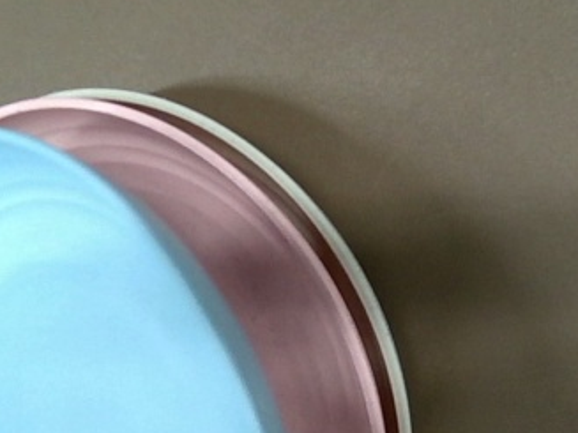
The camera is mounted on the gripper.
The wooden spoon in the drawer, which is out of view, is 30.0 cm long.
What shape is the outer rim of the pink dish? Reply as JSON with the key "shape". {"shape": "round"}
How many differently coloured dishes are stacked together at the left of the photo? Three dishes
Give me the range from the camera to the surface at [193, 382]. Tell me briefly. Estimated at 18.2 centimetres.
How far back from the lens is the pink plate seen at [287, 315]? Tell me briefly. It's about 18.6 centimetres away.
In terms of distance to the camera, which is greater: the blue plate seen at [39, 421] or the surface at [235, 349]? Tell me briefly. The blue plate seen at [39, 421] is more distant.
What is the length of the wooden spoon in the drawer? The wooden spoon in the drawer is 30.0 cm long.
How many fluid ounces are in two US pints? There are 32 US fluid ounces in two US pints.
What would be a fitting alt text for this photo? A close-up of stacked blue, pink and whitish round dishes on a plain brownish surface.
